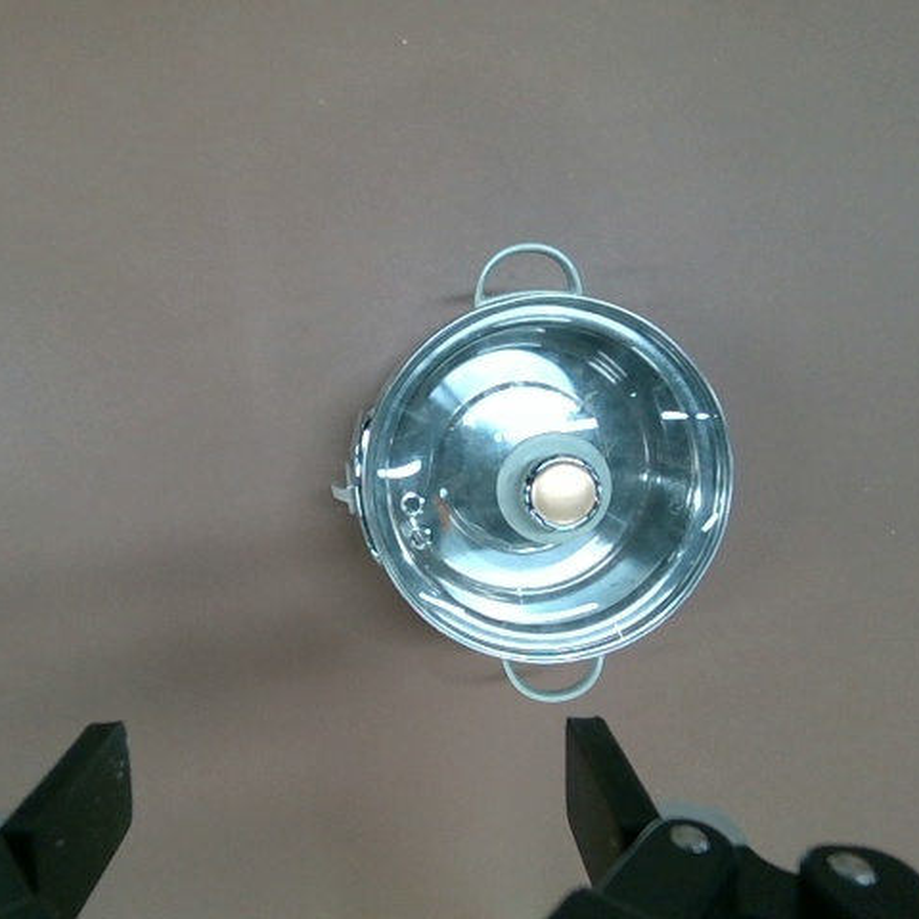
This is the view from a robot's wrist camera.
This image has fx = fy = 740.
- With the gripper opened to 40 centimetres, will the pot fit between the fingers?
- Yes
